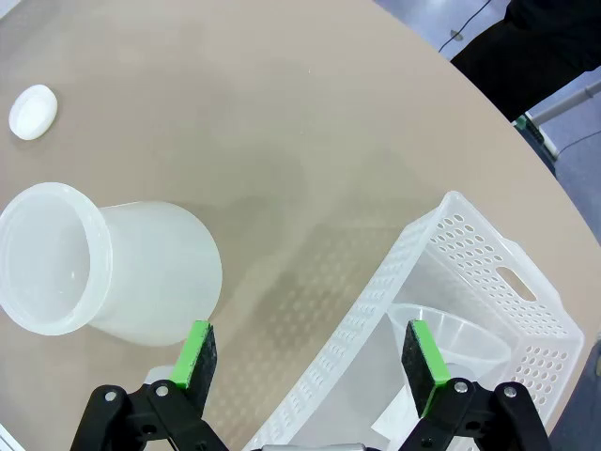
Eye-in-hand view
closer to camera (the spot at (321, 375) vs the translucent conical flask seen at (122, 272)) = The translucent conical flask seen at (122, 272).
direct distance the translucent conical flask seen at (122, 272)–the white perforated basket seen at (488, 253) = 24 cm.
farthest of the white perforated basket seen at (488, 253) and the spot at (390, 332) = The spot at (390, 332).
